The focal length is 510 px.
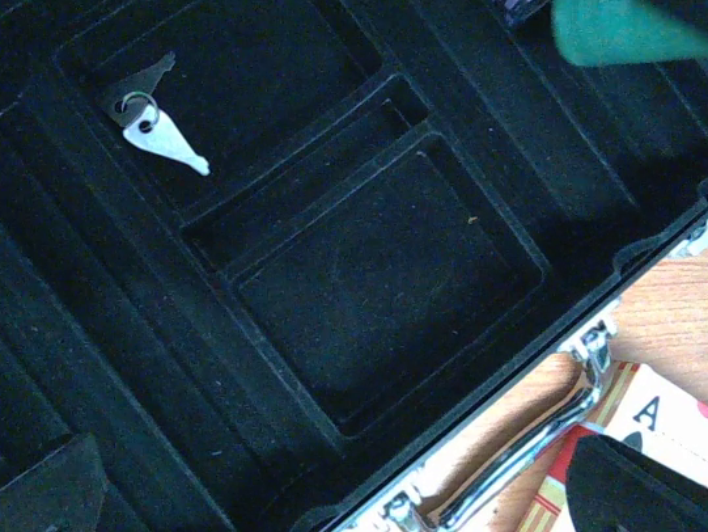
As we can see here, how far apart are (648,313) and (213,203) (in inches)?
7.33

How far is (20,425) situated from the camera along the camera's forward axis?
166 millimetres

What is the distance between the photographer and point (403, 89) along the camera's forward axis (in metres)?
0.192

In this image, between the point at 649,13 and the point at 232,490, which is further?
the point at 232,490

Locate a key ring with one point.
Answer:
[156, 118]

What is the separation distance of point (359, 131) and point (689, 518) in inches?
6.45

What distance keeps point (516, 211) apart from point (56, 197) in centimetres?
17.1

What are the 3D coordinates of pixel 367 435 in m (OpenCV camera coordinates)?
(0.004, 0.057, 0.171)

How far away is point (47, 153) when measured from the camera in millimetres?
180

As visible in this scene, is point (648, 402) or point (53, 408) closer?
point (53, 408)

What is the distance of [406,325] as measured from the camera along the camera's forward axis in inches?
7.73

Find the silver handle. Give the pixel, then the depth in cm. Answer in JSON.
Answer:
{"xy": [520, 452], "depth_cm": 19.8}

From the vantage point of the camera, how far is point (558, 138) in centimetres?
20.3

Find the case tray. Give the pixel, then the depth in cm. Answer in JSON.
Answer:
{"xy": [376, 266], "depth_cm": 19.7}

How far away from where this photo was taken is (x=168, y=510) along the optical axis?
17.3 cm

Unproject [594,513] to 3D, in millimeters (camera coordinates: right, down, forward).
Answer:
(41, 42, 86)

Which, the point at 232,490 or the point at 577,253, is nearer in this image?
the point at 232,490

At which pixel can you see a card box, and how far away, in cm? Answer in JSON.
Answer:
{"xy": [670, 431], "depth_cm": 19.6}

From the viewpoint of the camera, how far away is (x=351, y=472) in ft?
0.535

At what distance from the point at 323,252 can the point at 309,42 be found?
3.24 inches

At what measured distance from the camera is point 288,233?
0.182 meters
